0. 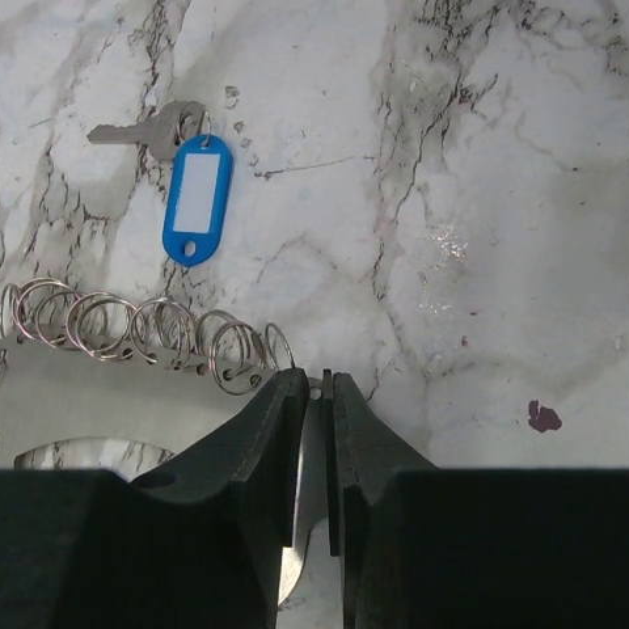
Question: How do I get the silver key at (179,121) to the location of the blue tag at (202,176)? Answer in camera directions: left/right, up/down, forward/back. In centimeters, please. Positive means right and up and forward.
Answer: +1.2, -2.4, -1.0

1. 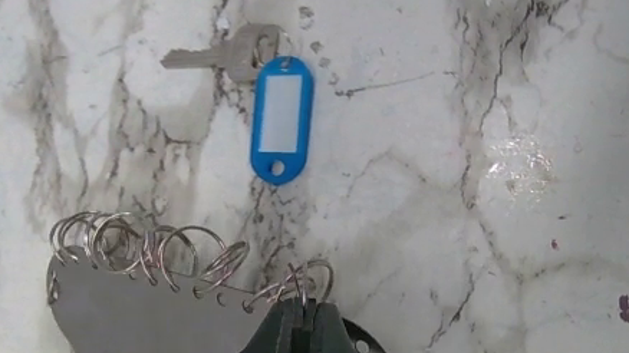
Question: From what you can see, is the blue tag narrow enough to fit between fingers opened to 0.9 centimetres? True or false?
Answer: False

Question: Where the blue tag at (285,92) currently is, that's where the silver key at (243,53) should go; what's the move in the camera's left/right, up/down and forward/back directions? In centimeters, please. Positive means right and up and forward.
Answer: +1.7, -1.8, -1.1

